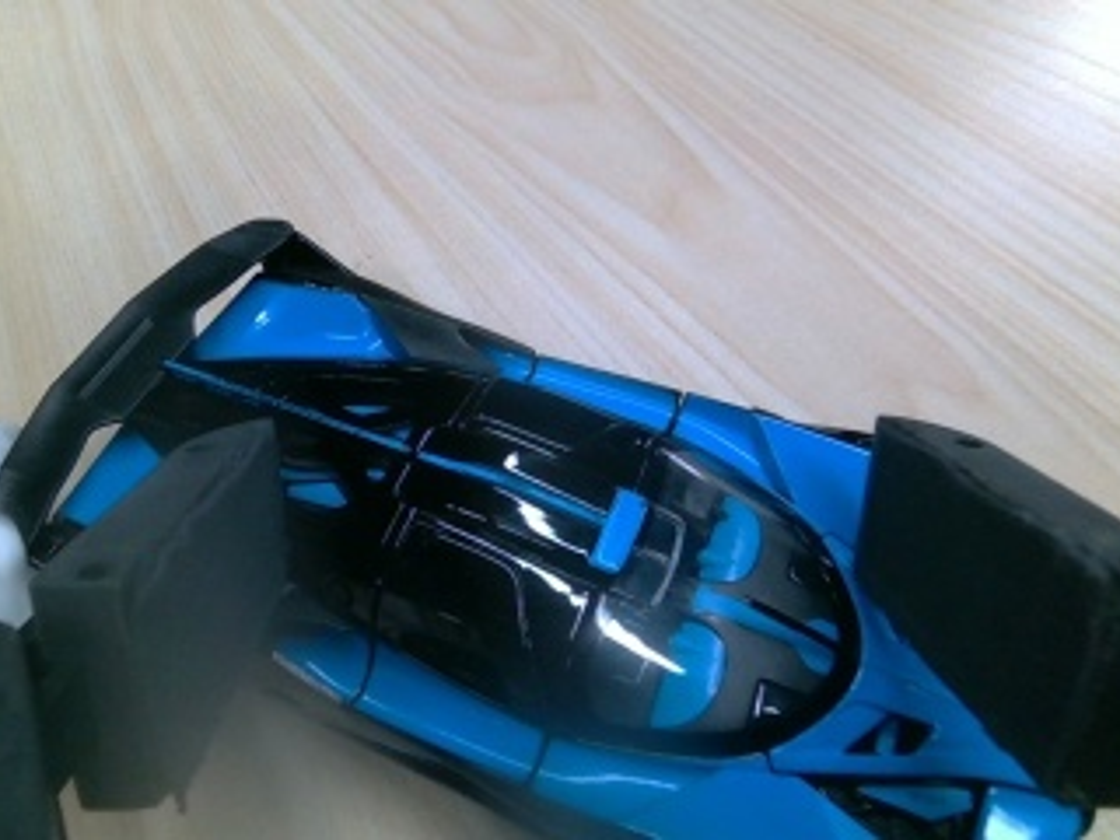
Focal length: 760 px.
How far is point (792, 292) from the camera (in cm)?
16.0
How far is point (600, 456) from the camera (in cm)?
10.2
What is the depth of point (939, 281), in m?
0.16
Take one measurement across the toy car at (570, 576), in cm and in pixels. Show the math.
Actual span ≈ 6.2 cm
Edge pixels: (493, 791), (640, 383)
Apparent span = √((640 − 493)² + (791 − 383)²) = 434 px
